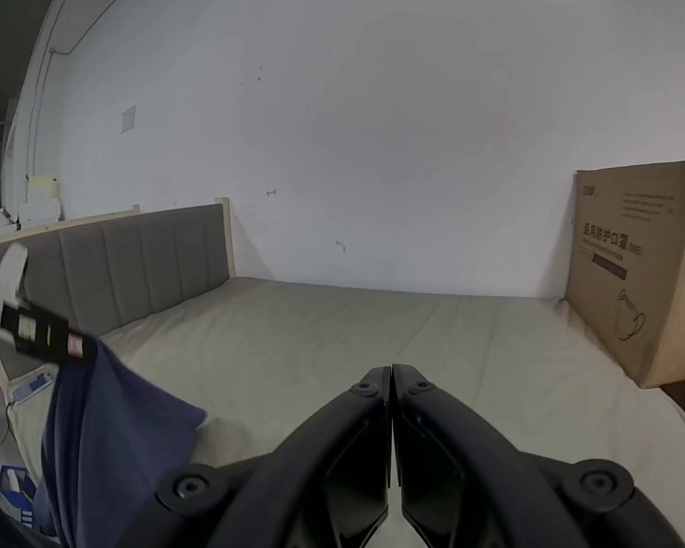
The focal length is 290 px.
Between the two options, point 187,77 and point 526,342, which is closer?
point 526,342

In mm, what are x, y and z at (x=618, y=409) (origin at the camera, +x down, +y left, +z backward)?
(290, -511, -336)

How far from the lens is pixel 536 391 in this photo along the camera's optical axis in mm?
466

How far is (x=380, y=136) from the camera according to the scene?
998mm

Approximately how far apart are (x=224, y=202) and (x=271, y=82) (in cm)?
60.3

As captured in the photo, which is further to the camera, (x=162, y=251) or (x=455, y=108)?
(x=162, y=251)

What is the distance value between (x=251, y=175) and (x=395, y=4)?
98.6 cm

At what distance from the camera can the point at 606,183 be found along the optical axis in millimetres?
559

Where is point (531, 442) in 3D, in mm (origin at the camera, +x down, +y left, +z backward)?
(294, -292, -353)

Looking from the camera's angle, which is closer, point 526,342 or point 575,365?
point 575,365

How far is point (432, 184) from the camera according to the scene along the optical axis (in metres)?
0.980

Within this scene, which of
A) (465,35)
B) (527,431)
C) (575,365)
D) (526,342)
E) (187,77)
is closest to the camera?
(527,431)

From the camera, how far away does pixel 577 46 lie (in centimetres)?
58.0

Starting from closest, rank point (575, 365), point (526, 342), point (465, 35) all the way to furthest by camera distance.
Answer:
point (575, 365), point (526, 342), point (465, 35)

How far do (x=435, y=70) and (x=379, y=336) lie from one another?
95.7 cm

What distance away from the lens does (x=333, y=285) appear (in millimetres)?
1257

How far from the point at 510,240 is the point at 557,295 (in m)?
0.313

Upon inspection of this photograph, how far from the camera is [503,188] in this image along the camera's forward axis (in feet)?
2.904

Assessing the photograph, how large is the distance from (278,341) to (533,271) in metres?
0.928

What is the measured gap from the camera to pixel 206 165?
1.336m

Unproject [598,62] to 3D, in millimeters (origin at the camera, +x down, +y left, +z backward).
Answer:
(-800, -940, -564)

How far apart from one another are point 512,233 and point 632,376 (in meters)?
0.665

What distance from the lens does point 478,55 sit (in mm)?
763
